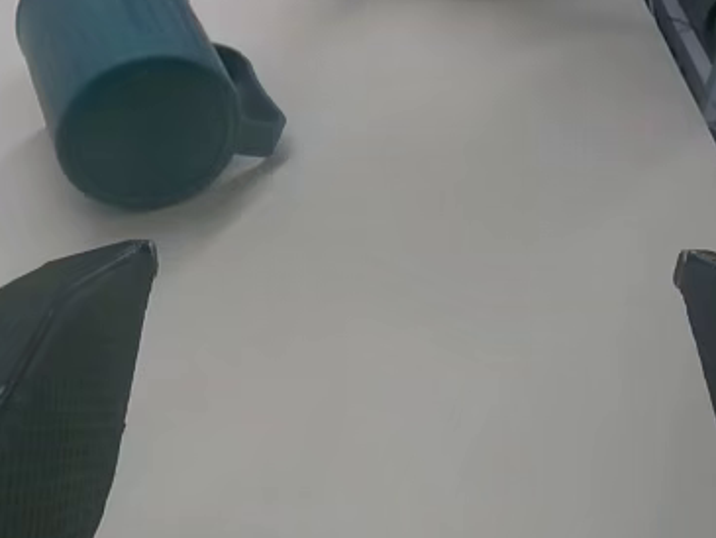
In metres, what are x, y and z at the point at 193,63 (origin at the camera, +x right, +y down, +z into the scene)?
(-0.065, -0.081, 0.302)

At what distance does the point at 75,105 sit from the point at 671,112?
0.922ft

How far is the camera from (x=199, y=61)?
0.304 m

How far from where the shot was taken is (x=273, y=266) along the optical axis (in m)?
0.324

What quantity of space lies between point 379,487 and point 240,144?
16.4 cm

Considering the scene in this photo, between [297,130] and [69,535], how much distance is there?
1.059ft

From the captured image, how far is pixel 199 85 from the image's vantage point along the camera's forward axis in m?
0.308

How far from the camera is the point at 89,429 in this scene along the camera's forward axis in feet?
0.256

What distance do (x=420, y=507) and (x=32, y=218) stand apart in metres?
0.219

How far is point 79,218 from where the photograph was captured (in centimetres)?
34.8

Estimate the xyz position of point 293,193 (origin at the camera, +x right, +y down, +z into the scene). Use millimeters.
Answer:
(-29, -35, 352)

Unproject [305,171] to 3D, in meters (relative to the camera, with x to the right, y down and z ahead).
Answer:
(-0.025, -0.046, 0.362)

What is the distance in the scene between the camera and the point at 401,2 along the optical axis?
0.459 meters

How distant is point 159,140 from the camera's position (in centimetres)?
31.7

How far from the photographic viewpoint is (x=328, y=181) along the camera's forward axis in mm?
358

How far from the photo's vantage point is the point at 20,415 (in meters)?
0.065
